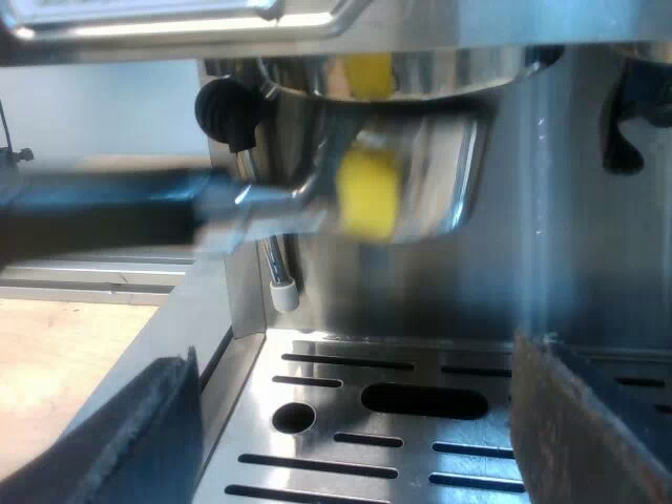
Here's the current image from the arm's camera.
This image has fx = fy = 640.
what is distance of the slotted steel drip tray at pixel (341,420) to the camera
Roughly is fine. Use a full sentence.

Seen from the camera, the slotted steel drip tray at pixel (341,420) lies at a depth of 282 mm.

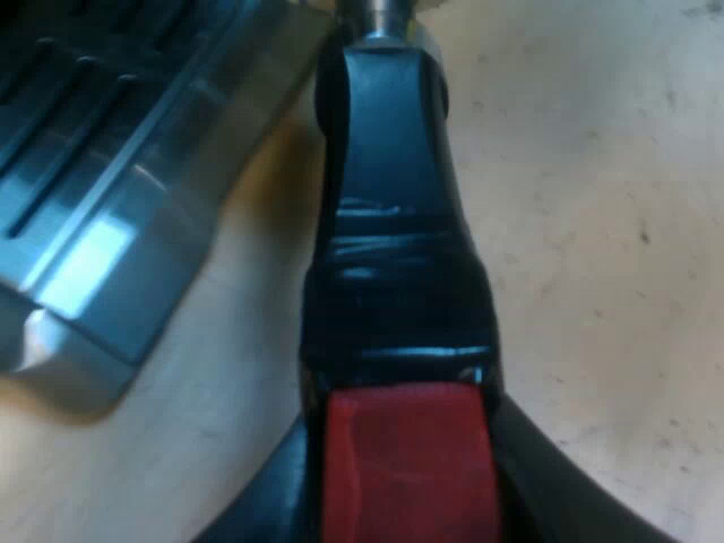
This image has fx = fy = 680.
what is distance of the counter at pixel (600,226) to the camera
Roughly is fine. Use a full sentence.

Seen from the camera, the counter at pixel (600,226) lies at a depth of 287 mm.

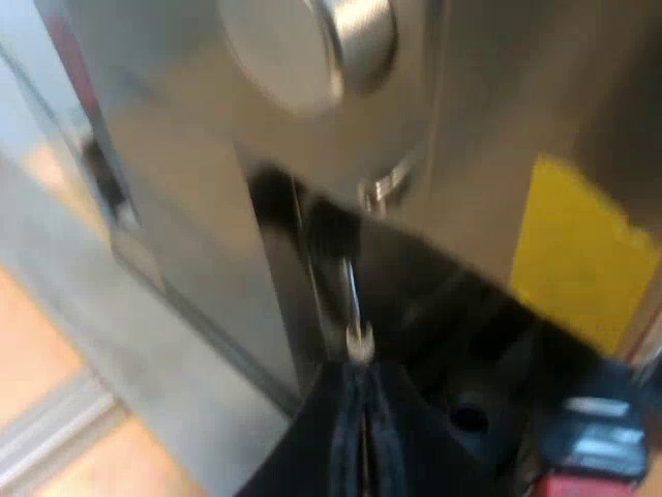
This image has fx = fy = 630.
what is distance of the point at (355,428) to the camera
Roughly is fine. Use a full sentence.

Seen from the camera, the point at (355,428) lies at a depth of 101 mm.

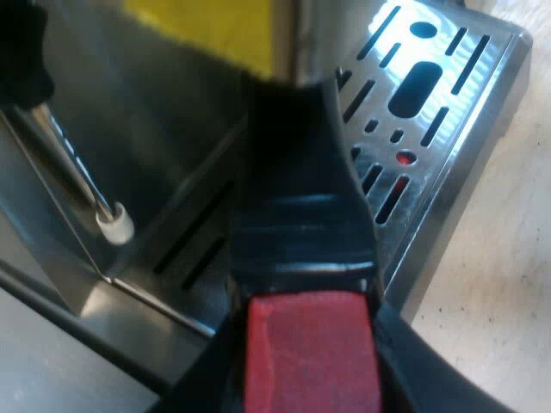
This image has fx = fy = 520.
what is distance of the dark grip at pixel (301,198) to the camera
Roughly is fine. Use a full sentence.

Seen from the camera, the dark grip at pixel (301,198) lies at a depth of 95 mm.

